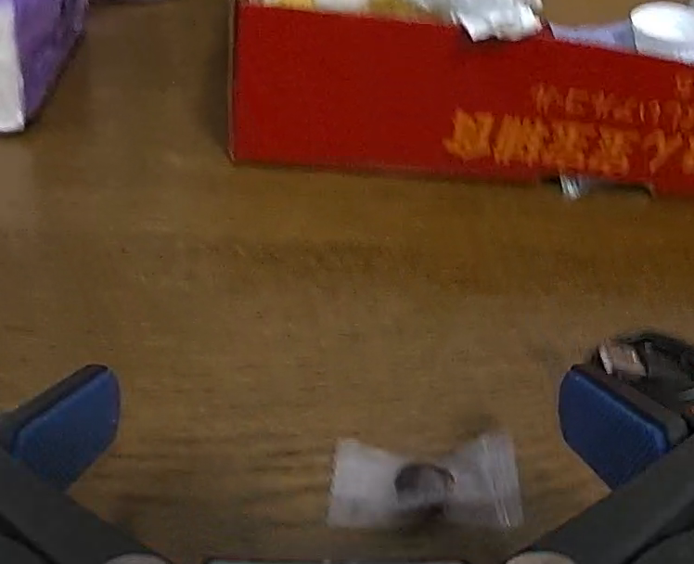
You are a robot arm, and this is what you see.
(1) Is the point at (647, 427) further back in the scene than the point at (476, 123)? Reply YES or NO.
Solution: NO
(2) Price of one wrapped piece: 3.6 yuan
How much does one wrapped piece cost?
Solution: 3.6 yuan
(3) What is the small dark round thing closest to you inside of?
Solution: A clear plastic wrapper
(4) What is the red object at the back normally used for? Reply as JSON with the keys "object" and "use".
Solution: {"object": "red box", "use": "holding and storing items"}
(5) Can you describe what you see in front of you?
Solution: I see a brown wooden surface with a small, clear-wrapped dark item lying between my two blue-tipped fingers. Behind it is a red box with orange lettering and assorted things inside. Part of a purple and white object shows at the upper left, and a dark item is partly hidden at the right.
